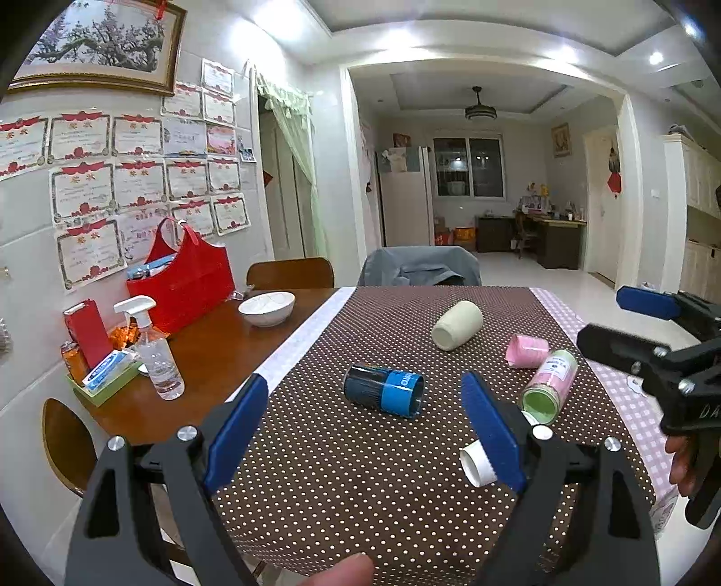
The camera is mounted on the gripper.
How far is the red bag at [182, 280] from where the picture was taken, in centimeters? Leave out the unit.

78.0

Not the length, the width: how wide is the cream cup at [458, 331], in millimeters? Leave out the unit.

76

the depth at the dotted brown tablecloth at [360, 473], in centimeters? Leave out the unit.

29.4

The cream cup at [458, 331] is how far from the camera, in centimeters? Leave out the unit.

51.4

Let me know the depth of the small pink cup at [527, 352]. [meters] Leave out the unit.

0.418

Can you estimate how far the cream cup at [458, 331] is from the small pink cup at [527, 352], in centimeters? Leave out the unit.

14.4

